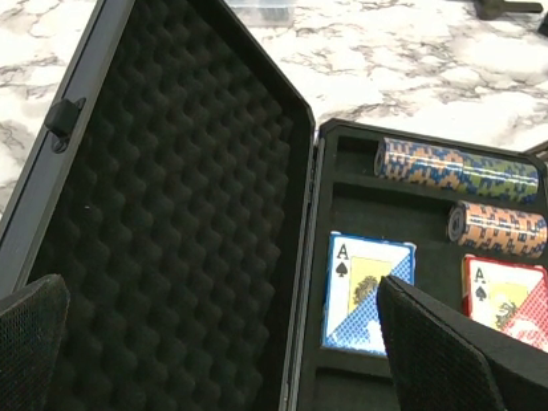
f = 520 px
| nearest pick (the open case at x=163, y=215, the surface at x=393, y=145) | the open case at x=163, y=215 |
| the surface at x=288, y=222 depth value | 418 mm |
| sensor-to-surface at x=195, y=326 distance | 328 mm |
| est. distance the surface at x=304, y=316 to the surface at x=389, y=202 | 135 mm |
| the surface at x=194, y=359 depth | 325 mm |
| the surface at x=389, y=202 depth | 452 mm |
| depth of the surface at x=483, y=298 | 396 mm |
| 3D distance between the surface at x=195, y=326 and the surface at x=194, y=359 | 21 mm |
